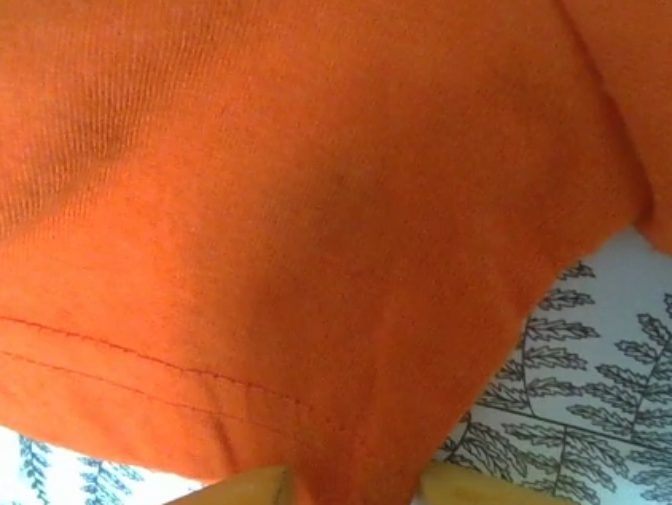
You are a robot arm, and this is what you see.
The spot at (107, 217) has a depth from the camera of 9.1 cm.
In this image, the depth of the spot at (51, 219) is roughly 9.3 cm.
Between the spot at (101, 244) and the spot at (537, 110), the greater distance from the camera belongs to the spot at (101, 244).
